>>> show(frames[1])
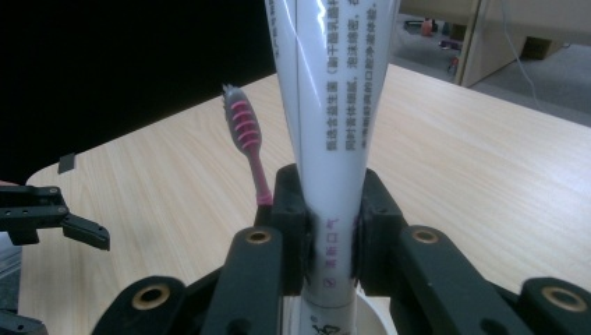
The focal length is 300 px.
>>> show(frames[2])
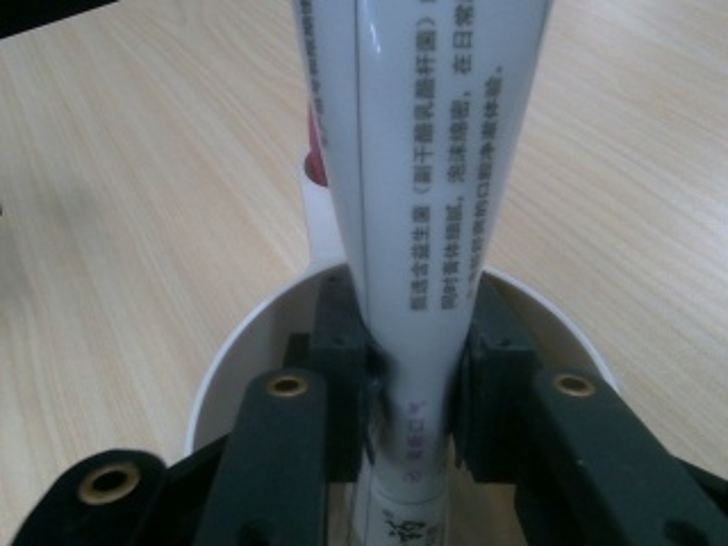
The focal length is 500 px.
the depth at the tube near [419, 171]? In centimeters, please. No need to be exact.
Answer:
The depth is 6 centimeters.
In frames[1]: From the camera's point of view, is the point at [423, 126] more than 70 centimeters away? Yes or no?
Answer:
No
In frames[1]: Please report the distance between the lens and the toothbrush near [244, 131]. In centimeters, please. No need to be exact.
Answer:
About 13 centimeters.
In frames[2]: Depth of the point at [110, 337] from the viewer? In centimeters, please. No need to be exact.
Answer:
It's 21 centimeters away.
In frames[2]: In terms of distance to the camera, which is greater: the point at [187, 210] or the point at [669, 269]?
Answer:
The point at [187, 210].
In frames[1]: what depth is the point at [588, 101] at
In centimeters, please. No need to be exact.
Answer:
151 centimeters, roughly.
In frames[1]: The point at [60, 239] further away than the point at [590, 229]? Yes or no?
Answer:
Yes
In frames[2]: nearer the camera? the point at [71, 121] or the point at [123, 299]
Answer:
The point at [123, 299] is closer to the camera.
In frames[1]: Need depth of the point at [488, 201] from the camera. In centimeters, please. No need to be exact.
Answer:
Close to 30 centimeters.
